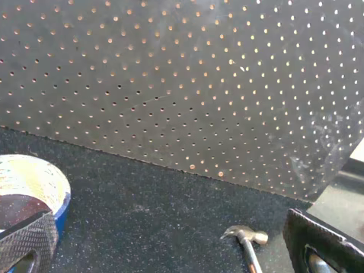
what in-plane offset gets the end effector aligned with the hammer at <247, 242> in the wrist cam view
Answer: right by 9.0 cm / down by 18.0 cm
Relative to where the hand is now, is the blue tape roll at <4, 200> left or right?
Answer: left
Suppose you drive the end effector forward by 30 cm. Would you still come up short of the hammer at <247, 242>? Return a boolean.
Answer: false
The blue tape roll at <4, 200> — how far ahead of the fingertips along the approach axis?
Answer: 11.1 cm
